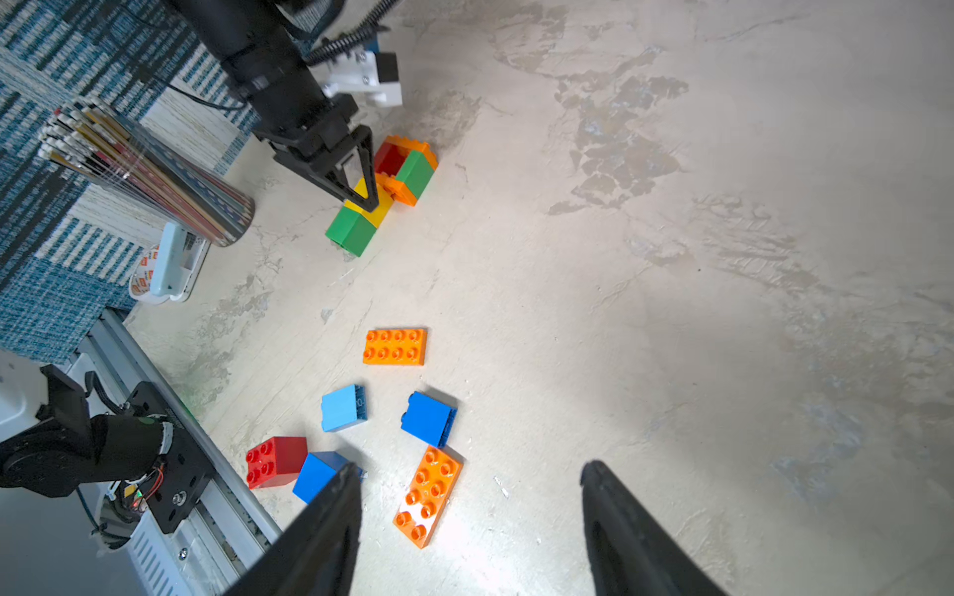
What forward advance puts the fingertips level with the orange brick at [438, 470]? In mm, please. Number only. 121
How big is the sideways gap from the hand to the blue brick at [429, 416], and which way? In mm, please. Number only. Count right as positive. -38
left or right for the orange brick at [438, 470] left
How far away from the viewer does the blue brick at [429, 416] sit? In mm, please. Number only. 287
